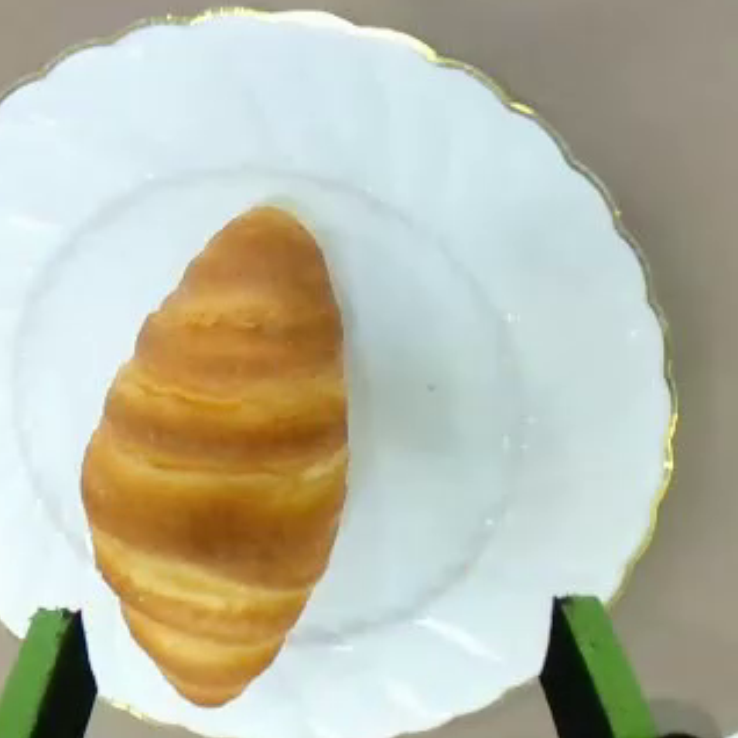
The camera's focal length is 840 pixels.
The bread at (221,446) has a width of 6.4 cm.
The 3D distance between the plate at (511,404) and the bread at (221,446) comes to 7.6 cm.
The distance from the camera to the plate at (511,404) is 21.1 cm.
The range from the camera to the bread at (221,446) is 19.2 cm.
